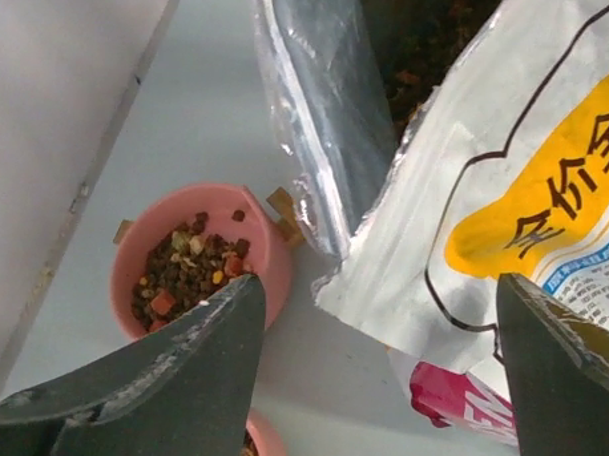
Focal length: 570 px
Query: Tell the distance of the fingers tips to the pink bowl seen at <214, 198>. I need it in inches. Return JSON.
Result: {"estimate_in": 12.4}
Query: In the direction the gripper is pointing, how far off is the bag seen at <552, 182>, in inches? Return JSON.
Result: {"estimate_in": 0.9}
Query: How far to the side of the end effector does the bag seen at <552, 182> lie, in inches? Return JSON. Positive means right.
Result: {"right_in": 1.8}
